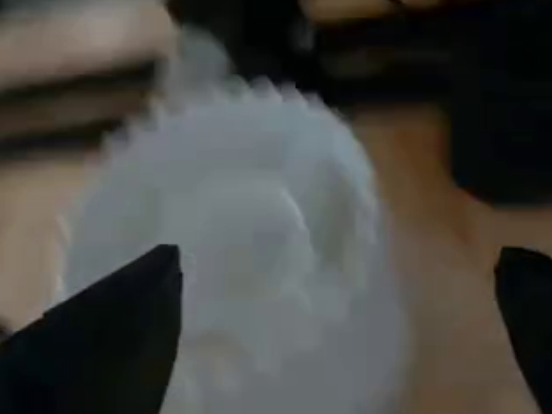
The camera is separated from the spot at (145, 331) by 0.086m.
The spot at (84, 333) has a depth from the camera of 0.071m.
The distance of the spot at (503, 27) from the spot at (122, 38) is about 0.275m.
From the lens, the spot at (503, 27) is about 0.272m away.
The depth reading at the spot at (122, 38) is 0.424m.
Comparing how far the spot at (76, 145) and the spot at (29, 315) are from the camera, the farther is the spot at (76, 145).
